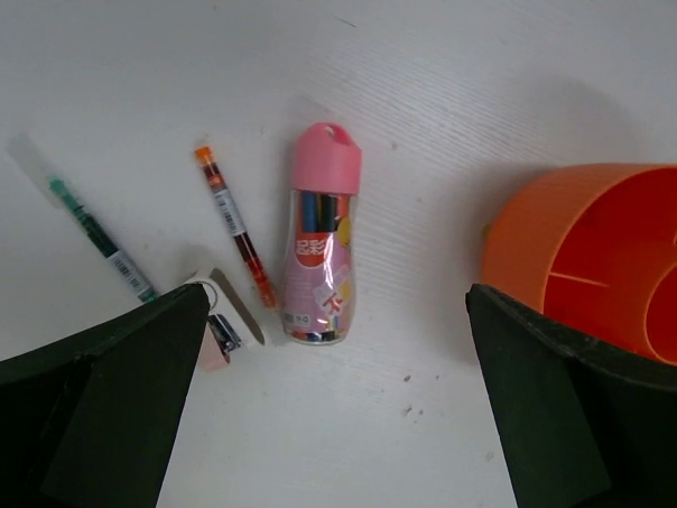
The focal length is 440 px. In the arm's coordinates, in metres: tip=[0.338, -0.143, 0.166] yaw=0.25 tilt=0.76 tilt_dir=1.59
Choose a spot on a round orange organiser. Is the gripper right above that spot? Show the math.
Round orange organiser: pixel (599, 245)
Going straight down, the gripper lands at: (304, 243)
Gap right in the image ≈ 0.174 m
Gap up in the image ≈ -0.002 m
Image right, in the arm's axes = (cos(yaw), sin(yaw)) = (cos(0.25), sin(0.25)) = (0.969, 0.247)
Image up, in the arm's axes = (-sin(yaw), cos(yaw)) = (-0.247, 0.969)
Move = gap right * image right + gap up * image up = 0.174 * (0.969, 0.247) + (-0.002) * (-0.247, 0.969) = (0.169, 0.041) m
Target = tip + move = (0.338, -0.143) + (0.169, 0.041) = (0.507, -0.102) m
Distance to move = sqrt(0.169^2 + 0.041^2) = 0.174 m
Lined up (within 0.02 m)? 0.174 >= 0.02, so no
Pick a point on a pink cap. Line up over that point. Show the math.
Pink cap: pixel (326, 157)
Going straight down, the gripper lands at: (304, 243)
Gap right in the image ≈ 0.014 m
Gap up in the image ≈ 0.050 m
Image right, in the arm's axes = (cos(yaw), sin(yaw)) = (cos(0.25), sin(0.25)) = (0.969, 0.247)
Image up, in the arm's axes = (-sin(yaw), cos(yaw)) = (-0.247, 0.969)
Move = gap right * image right + gap up * image up = 0.014 * (0.969, 0.247) + 0.050 * (-0.247, 0.969) = (0.001, 0.052) m
Target = tip + move = (0.338, -0.143) + (0.001, 0.052) = (0.339, -0.091) m
Distance to move = sqrt(0.001^2 + 0.052^2) = 0.052 m
Lined up before the move (within 0.02 m)? 0.052 >= 0.02, so no
